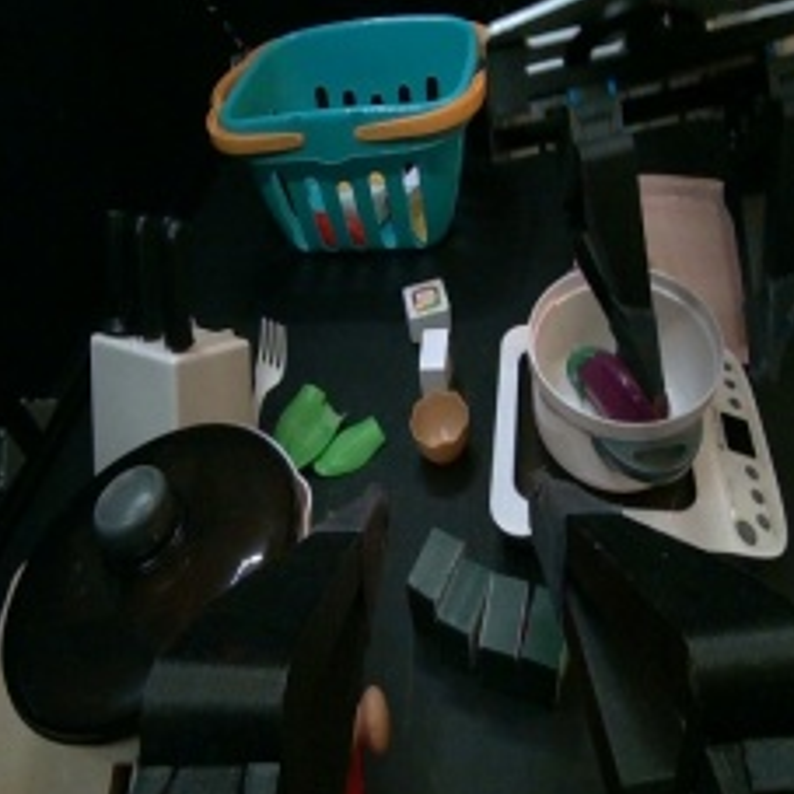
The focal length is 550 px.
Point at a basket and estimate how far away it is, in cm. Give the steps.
Location: (344, 124)
Opposite edges: (211, 132), (463, 132)
Size in pixels = 463 - 211 = 252 px
Actual size ≈ 22.6 cm
Depth = focal length * actual size / size in pixels = 550 * 22.6 / 252 = 49.3 cm
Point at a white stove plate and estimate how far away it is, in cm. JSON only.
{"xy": [729, 491], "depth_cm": 32.9}
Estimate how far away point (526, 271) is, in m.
0.53
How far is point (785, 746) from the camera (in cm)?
7.0
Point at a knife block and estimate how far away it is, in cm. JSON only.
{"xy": [155, 369], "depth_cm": 30.3}
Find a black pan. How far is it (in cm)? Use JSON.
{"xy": [138, 543], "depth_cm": 18.8}
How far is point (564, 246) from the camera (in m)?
0.54
